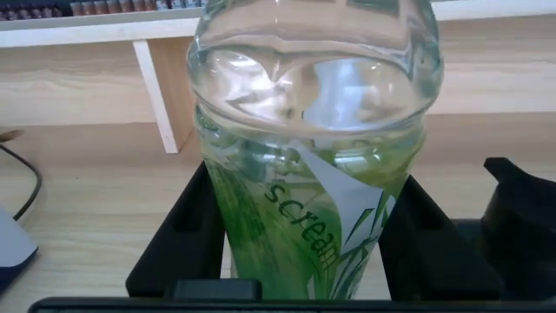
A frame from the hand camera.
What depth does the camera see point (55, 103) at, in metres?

Roughly 0.51 metres.

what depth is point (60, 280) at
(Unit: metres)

Roughly 0.25 metres from the viewpoint.

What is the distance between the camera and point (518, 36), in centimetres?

Point (518, 36) sits about 38 centimetres away.

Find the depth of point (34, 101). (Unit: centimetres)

That's 52 centimetres.

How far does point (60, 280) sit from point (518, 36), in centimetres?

Somewhere around 59 centimetres.

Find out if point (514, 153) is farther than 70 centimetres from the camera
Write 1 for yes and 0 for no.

0

